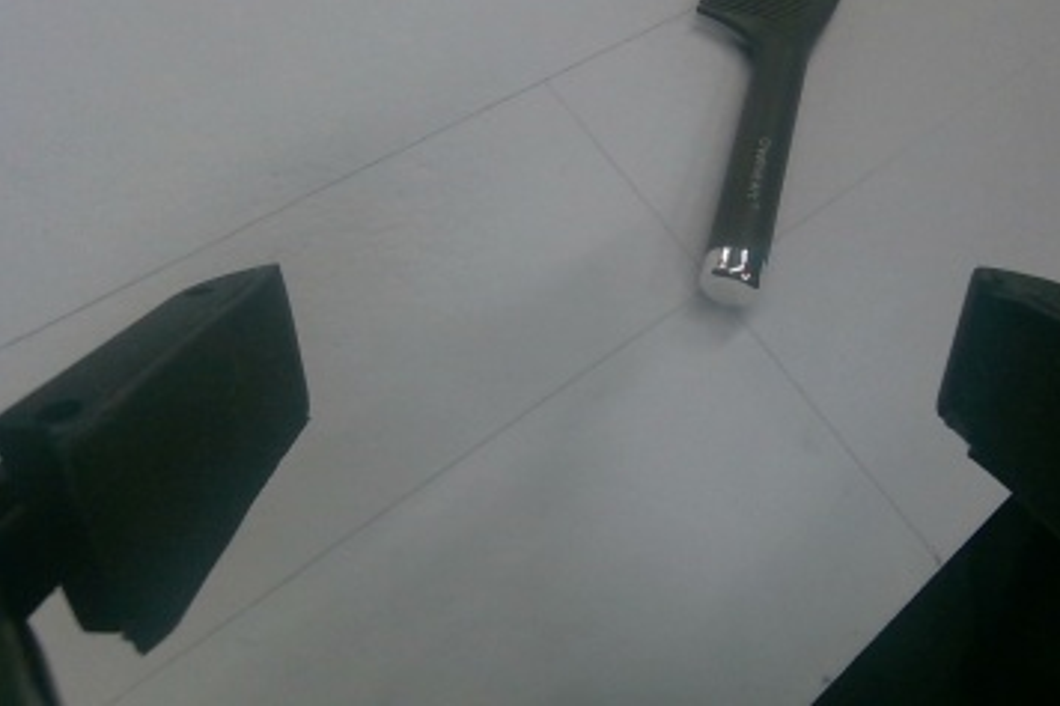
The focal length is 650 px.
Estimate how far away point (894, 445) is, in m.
0.200
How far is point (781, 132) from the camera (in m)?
0.212
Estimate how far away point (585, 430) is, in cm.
18.6
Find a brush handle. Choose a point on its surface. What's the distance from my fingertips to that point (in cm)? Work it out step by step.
Where the fingertips would meet: at (609, 320), depth ≈ 10.8 cm
Brush handle: at (739, 239), depth ≈ 19.4 cm
Forward = object depth − fingertip depth = 19.4 − 10.8 = 8.6 cm
Right of the fingertips ≈ 4.3 cm
Down from the fingertips ≈ -2.8 cm
Straight-line distance = √(forward² + right² + down²) = √(8.6² + 4.3² + (-2.8)²) = 10.0 cm
